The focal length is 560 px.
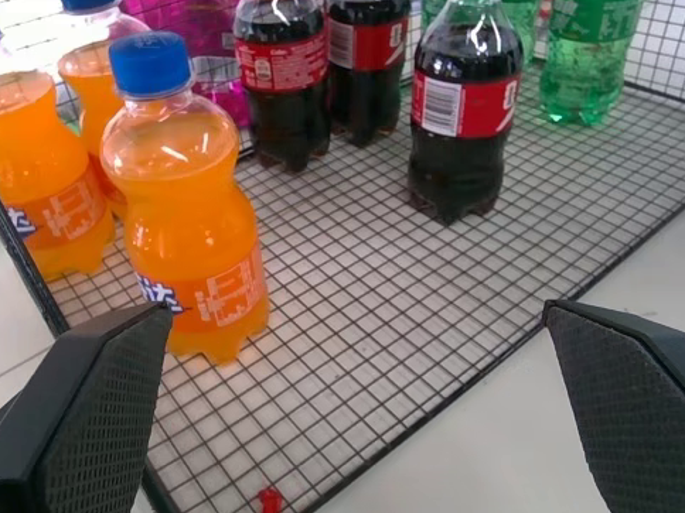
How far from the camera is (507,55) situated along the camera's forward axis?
1.014 ft

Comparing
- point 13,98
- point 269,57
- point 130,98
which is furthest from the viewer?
point 269,57

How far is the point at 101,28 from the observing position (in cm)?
29.1

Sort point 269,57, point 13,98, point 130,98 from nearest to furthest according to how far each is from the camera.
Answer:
point 130,98 → point 13,98 → point 269,57

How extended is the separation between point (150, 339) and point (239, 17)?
1.042 ft

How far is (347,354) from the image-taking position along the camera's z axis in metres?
0.292

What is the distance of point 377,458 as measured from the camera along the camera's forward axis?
0.799ft

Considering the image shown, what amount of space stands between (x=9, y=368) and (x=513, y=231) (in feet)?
1.027

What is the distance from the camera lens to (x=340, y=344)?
297 mm

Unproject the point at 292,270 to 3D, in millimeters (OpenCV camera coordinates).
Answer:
(-32, 9, 342)

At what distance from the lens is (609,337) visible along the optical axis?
0.087 meters

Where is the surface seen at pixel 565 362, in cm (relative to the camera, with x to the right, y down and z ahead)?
(4.0, 1.9, 10.2)

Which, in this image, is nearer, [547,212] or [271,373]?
[271,373]

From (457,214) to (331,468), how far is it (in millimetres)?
191

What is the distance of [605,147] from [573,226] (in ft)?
0.357

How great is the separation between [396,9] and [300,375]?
0.850 feet

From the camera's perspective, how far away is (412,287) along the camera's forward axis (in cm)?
32.7

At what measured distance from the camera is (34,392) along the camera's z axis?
6.6 cm

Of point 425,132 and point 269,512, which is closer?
point 269,512

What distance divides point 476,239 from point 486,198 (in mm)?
28

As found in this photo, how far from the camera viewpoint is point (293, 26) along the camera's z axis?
35.6 cm

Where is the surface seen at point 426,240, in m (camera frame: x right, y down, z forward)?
(0.053, -0.010, 0.359)
